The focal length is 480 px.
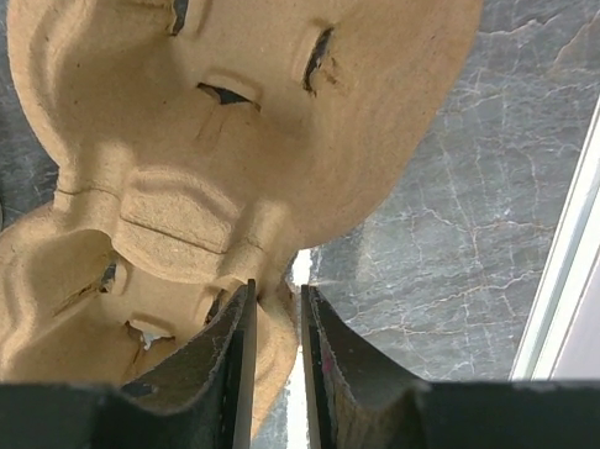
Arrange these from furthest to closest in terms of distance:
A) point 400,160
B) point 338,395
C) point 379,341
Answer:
point 379,341 > point 400,160 > point 338,395

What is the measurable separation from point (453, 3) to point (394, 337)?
0.483 feet

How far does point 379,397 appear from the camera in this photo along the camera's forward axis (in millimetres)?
69

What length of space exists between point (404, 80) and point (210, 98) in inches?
2.65

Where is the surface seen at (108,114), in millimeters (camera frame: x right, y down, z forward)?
(-55, -32, 136)

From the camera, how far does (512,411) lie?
0.033 metres

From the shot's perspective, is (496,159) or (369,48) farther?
(496,159)

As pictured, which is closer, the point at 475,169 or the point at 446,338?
the point at 475,169

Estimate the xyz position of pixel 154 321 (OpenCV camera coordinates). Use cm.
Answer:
(-6.2, 4.1, 20.4)

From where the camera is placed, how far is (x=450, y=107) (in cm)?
16.8

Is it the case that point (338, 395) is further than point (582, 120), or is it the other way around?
point (582, 120)

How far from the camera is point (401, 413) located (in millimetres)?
42

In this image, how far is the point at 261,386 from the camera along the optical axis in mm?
166

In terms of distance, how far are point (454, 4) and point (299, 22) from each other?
0.056 m

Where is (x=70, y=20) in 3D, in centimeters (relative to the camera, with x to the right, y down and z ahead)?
(-5.5, -4.9, 11.4)

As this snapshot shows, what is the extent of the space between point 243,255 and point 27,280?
70 mm

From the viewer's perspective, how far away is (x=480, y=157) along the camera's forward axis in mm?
176

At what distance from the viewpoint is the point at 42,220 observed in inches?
5.41

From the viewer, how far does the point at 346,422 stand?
0.240 feet

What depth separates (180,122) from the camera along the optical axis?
5.75 inches

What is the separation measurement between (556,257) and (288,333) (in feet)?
0.378

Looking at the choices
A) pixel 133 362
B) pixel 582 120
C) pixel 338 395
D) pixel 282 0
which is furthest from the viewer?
pixel 133 362

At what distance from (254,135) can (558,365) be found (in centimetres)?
17.5
